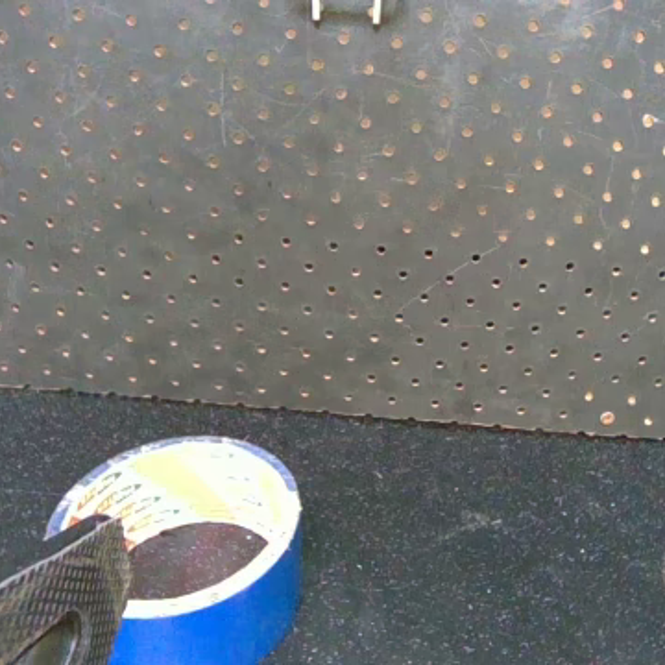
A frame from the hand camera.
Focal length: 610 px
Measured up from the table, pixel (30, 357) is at 20 millimeters.
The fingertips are 154 millimeters off the table.
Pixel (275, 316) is 60 millimeters above the table.
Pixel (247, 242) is 101 millimeters above the table.
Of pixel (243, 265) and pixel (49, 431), pixel (49, 431) is lower.
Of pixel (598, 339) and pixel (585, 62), pixel (598, 339) is lower.
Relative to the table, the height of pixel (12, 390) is 0 millimeters.
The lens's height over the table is 231 millimeters.
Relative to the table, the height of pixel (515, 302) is 81 millimeters.
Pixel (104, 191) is 122 millimeters above the table.
